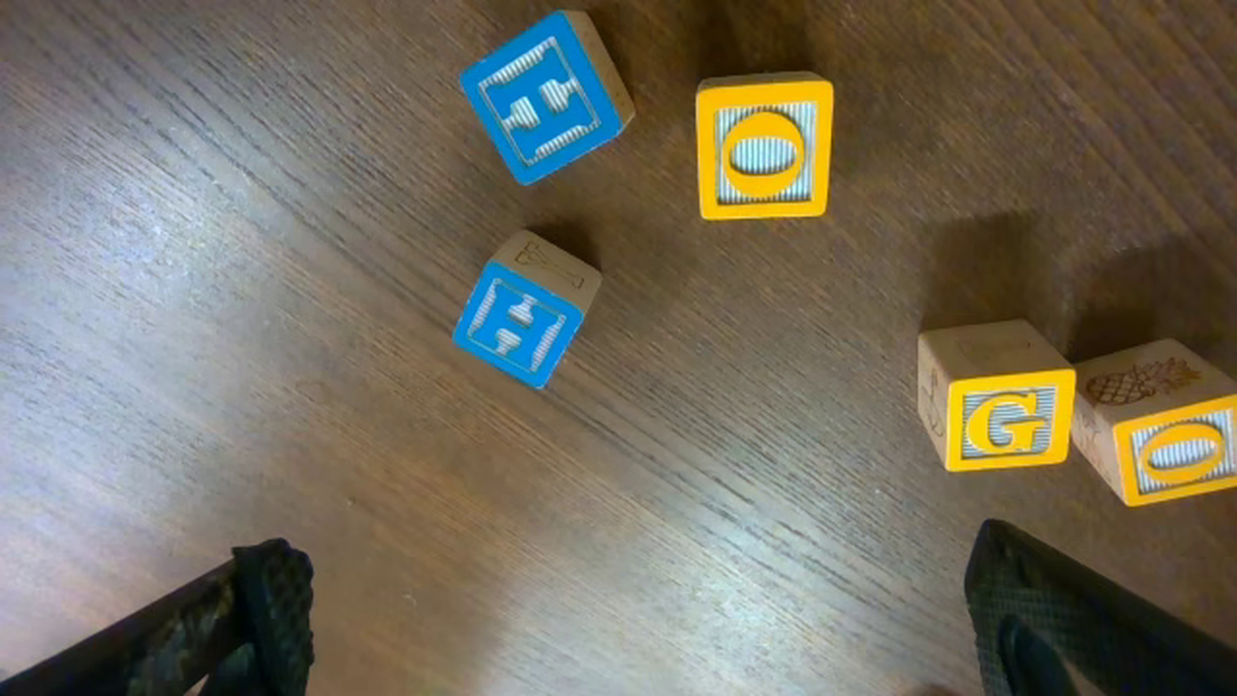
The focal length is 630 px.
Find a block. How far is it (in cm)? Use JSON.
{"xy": [994, 374], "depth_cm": 16.3}
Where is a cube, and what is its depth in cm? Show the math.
Position in the image: (1156, 399)
Edge pixels: (1154, 343), (1154, 501)
Apparent size = 501 - 343 = 158 px
Real size: about 4.5 cm
Distance = focal length * real size / apparent size = 630 * 4.5 / 158 = 17.9 cm
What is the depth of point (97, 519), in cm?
29.2
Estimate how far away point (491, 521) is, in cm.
25.4
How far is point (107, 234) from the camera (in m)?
0.219
